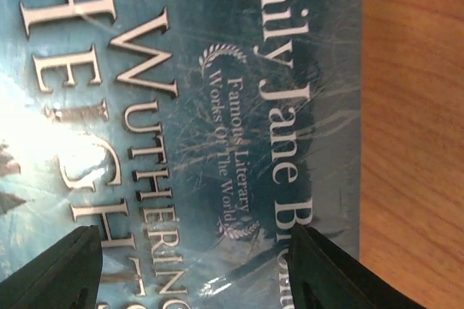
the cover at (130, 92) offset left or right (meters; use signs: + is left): 0.016
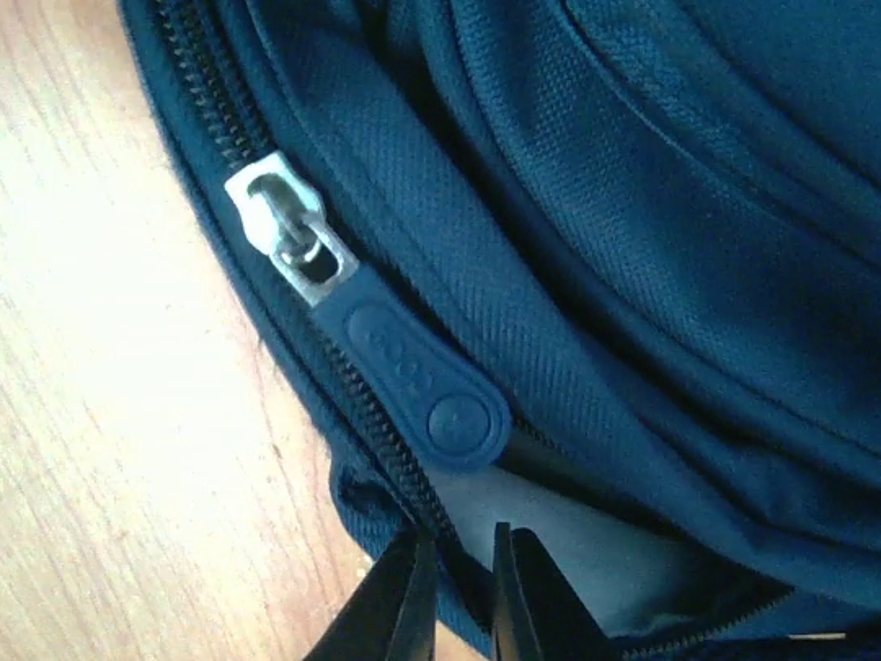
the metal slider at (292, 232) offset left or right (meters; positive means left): 0.023
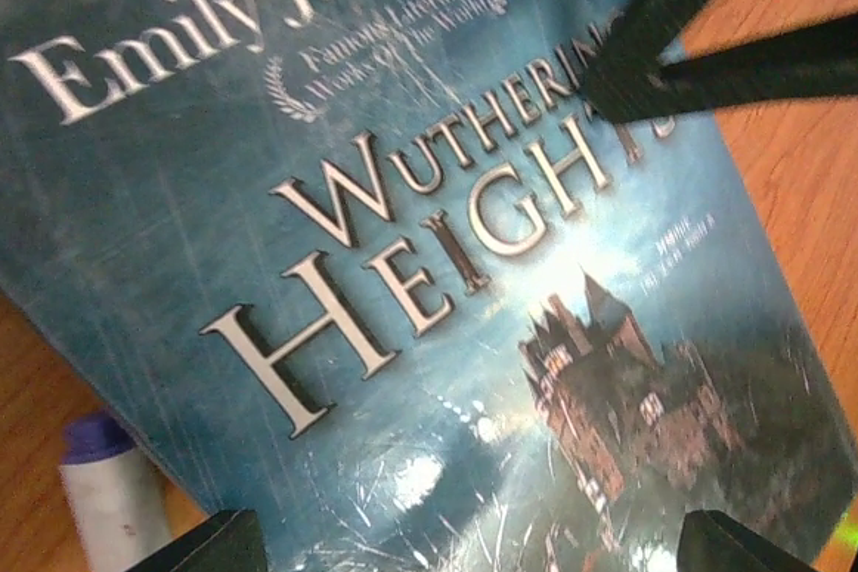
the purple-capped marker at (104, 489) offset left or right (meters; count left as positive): 0.064
